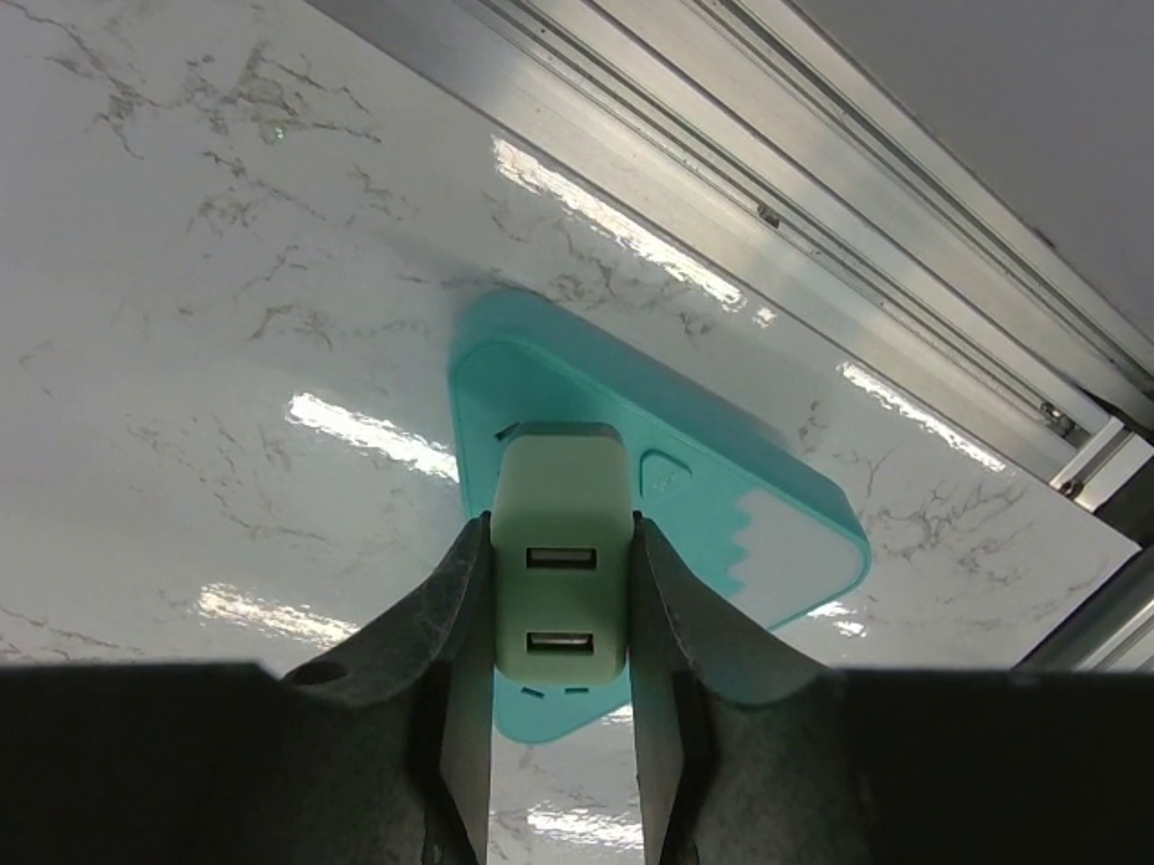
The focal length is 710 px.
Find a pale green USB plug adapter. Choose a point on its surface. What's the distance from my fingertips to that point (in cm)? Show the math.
Where the fingertips would meet: at (564, 532), depth ≈ 14.9 cm
Pale green USB plug adapter: at (563, 505), depth ≈ 12.6 cm
Forward = object depth - fingertip depth = 12.6 - 14.9 = -2.3 cm
Right of the fingertips ≈ 0.0 cm
Down from the fingertips ≈ -0.8 cm
Total distance = sqrt(forward^2 + right^2 + down^2) = sqrt((-2.3)^2 + 0.0^2 + (-0.8)^2) = 2.4 cm
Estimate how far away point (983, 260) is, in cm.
27.2
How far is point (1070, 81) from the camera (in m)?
0.23
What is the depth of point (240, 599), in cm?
22.4
